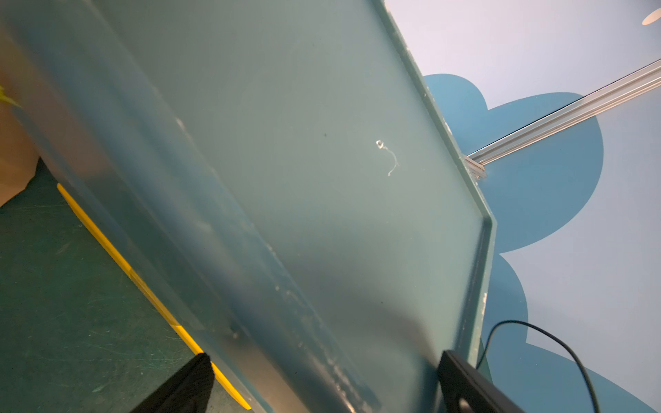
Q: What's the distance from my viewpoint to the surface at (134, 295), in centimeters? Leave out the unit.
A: 20.7
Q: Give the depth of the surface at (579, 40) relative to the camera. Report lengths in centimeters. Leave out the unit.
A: 40.1
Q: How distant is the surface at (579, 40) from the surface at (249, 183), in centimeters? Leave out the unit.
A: 62.9
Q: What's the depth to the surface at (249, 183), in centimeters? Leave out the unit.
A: 6.3
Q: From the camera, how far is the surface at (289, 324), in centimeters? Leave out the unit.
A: 6.1
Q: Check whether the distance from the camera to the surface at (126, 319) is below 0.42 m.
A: Yes
